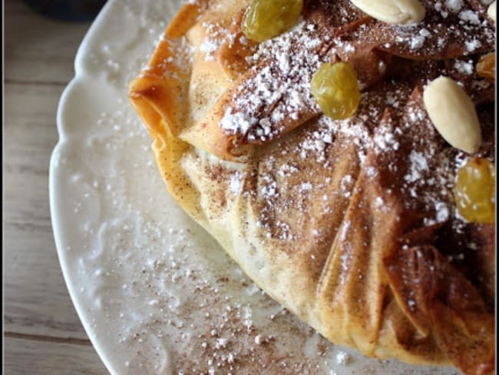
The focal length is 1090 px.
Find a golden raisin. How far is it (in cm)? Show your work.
Position in the image: (476, 190)
Opposite edges: (476, 157), (476, 222)
Size in pixels = 222 − 157 = 65 px
Real size ≈ 1.6 cm
Depth = focal length × real size / size in pixels = 1090 × 1.6 / 65 = 26.8 cm
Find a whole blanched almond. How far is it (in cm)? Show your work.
Position in the image: (453, 114)
Opposite edges: (434, 80), (474, 152)
Size in pixels = √((474 − 434)² + (152 − 80)²) = 82 px
Real size ≈ 2.1 cm
Depth = focal length × real size / size in pixels = 1090 × 2.1 / 82 = 27.9 cm
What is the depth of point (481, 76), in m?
0.29
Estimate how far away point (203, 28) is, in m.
0.33
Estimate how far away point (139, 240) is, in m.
0.34
